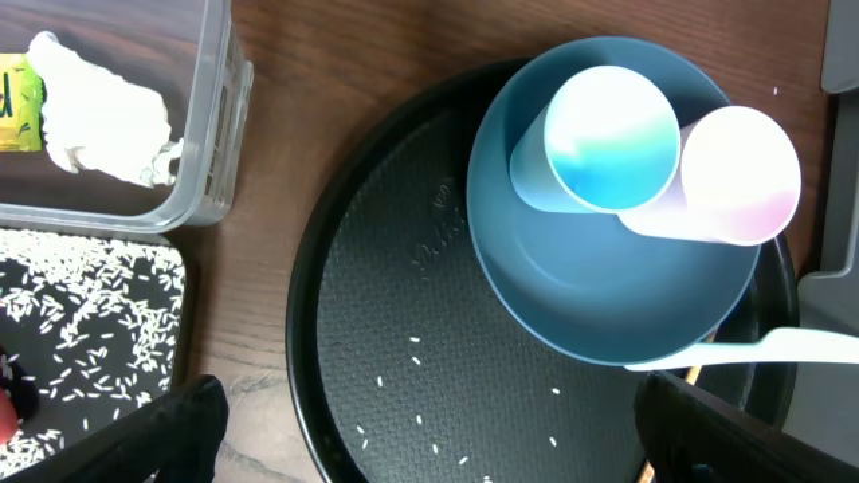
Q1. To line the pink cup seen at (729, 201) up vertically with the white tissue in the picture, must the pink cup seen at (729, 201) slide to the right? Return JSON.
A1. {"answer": "no"}

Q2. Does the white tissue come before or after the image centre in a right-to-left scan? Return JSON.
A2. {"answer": "after"}

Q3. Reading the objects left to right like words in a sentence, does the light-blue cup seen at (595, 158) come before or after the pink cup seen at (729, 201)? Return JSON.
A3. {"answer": "before"}

